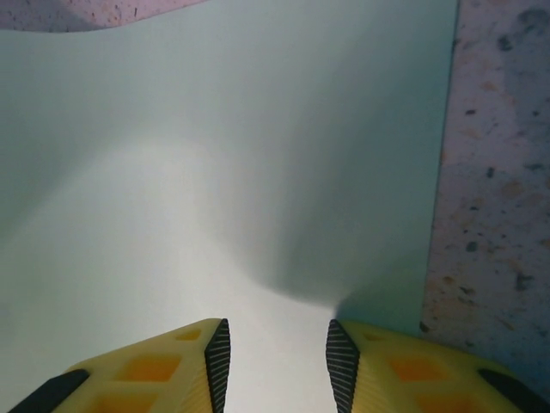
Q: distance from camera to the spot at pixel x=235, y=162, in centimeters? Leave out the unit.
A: 9.7
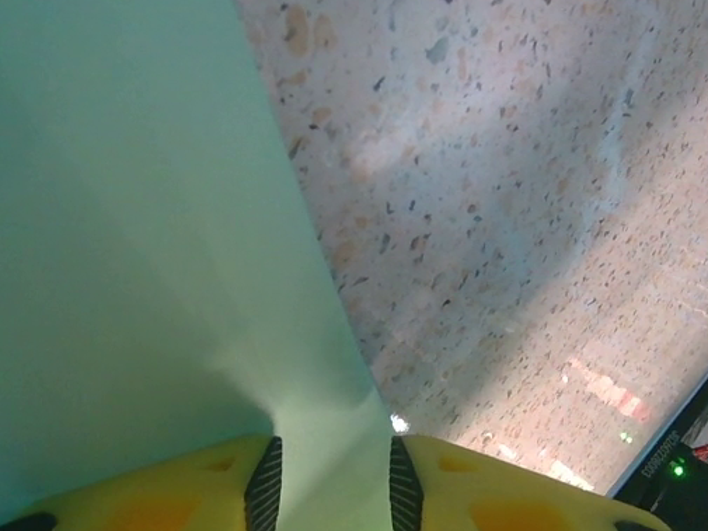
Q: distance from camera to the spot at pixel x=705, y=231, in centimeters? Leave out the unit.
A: 23.6
